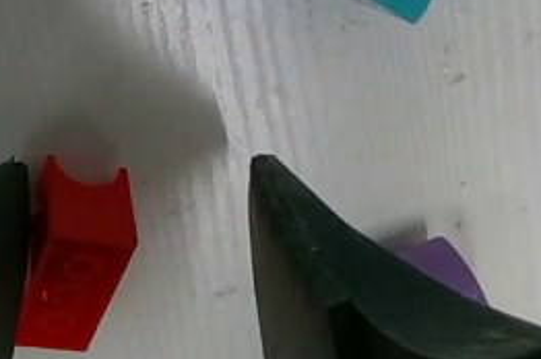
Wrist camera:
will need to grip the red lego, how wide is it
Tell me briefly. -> The red lego has a width of 1.7 centimeters.
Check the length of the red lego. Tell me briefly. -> End to end, the red lego spans about 3.1 centimeters.
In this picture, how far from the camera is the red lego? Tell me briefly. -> The z-distance from the camera to the red lego is 13.8 centimeters.
